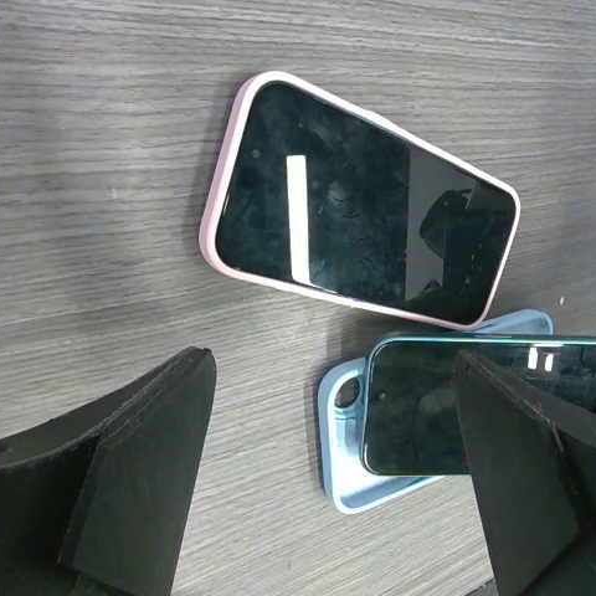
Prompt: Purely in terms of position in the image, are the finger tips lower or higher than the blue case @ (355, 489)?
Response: higher

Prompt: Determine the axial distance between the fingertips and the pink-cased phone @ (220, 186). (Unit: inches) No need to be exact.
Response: roughly 2 inches

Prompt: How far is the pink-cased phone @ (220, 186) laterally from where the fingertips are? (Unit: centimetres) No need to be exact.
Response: 4 centimetres to the left

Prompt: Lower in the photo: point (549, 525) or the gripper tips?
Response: point (549, 525)

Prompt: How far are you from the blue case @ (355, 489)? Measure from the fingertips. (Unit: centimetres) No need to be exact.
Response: roughly 11 centimetres

